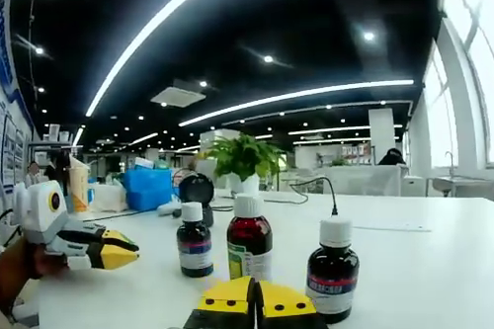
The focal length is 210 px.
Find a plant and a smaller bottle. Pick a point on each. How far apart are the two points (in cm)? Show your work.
Plant: at (245, 157), depth ≈ 92.4 cm
Smaller bottle: at (192, 234), depth ≈ 24.8 cm
Gap across the image ≈ 16.5 cm
Depth gap = 92.4 - 24.8 = 67.6 cm
Total distance = √(gap across the image² + depth gap²) = √(16.5² + 67.6²) = 69.6 cm
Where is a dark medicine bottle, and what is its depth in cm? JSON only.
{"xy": [333, 264], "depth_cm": 15.0}
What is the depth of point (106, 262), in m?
0.18
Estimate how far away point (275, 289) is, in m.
0.09
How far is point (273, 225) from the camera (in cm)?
51.7
